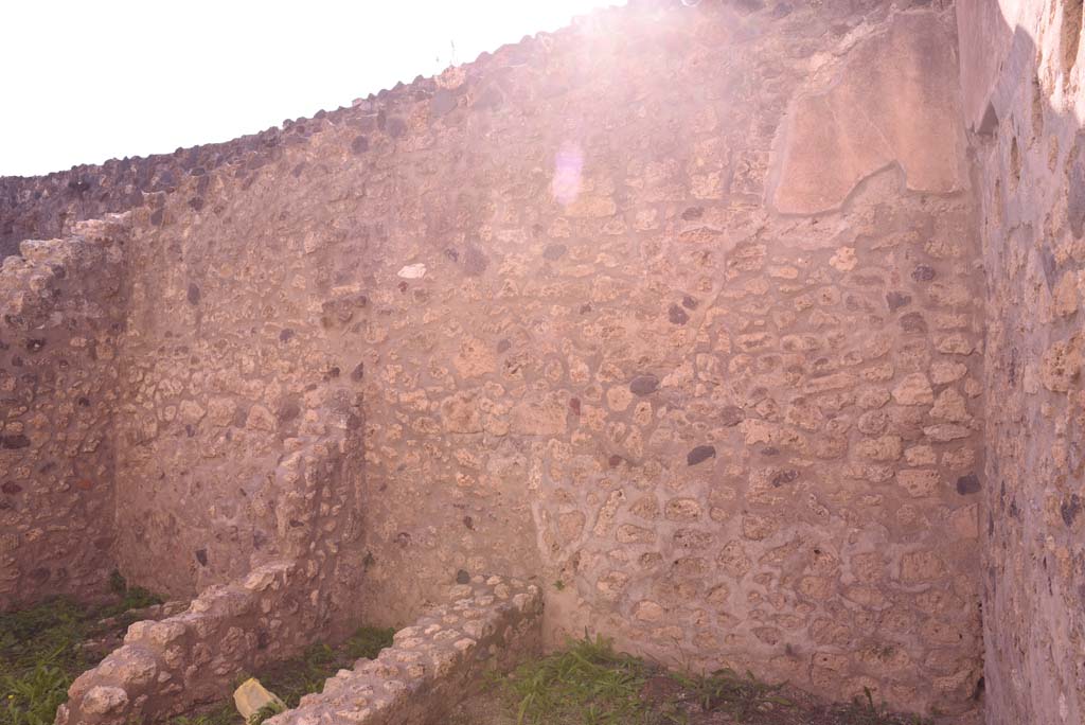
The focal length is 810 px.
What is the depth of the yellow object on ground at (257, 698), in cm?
389.0
